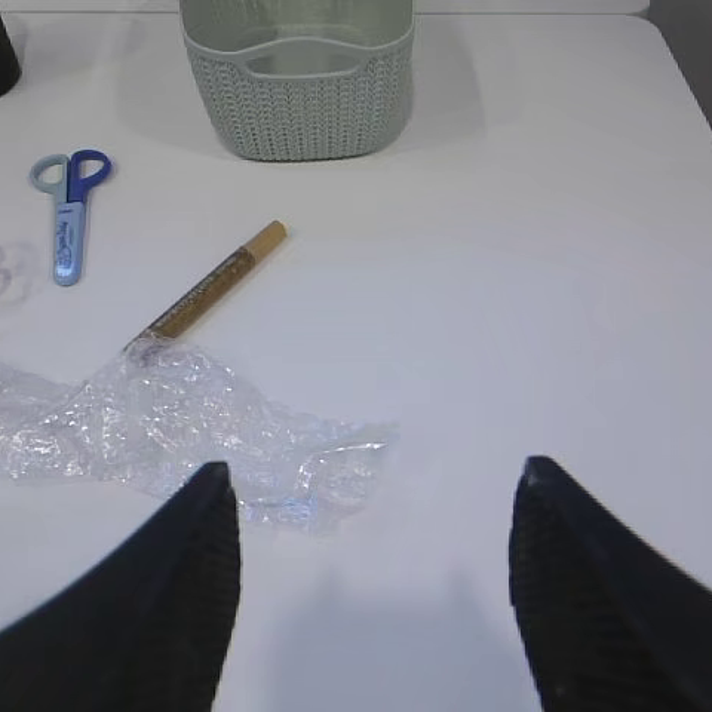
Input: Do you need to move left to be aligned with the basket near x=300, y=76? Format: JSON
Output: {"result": true}
